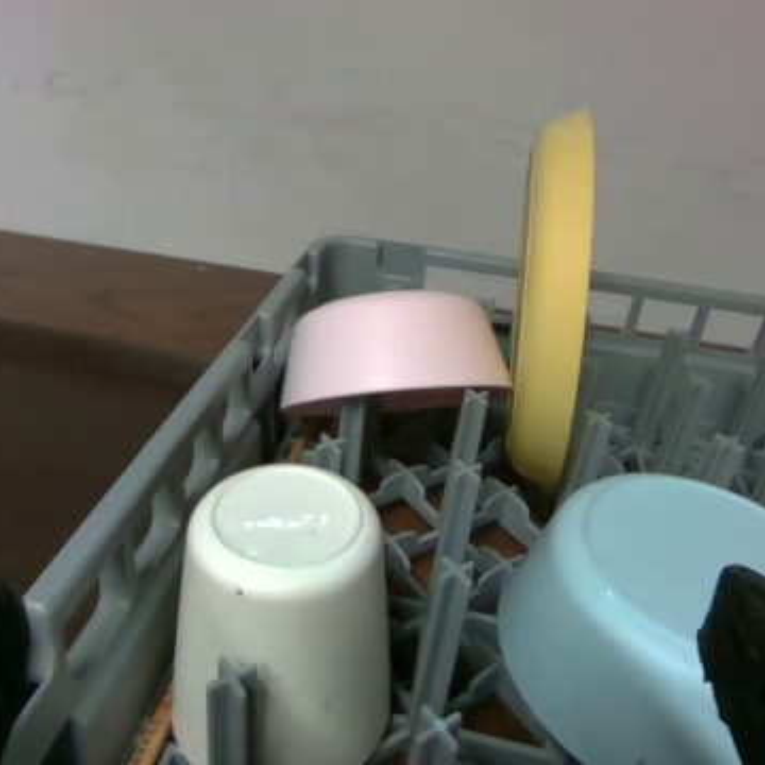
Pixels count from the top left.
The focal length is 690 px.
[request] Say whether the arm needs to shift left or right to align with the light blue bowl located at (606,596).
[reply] right
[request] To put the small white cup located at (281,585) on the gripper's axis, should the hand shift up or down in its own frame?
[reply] down
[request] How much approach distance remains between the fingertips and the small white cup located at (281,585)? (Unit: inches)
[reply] 2.9 inches
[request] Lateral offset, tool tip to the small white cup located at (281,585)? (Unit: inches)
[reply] left by 0.8 inches
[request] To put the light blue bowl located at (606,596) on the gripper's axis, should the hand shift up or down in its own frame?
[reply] down
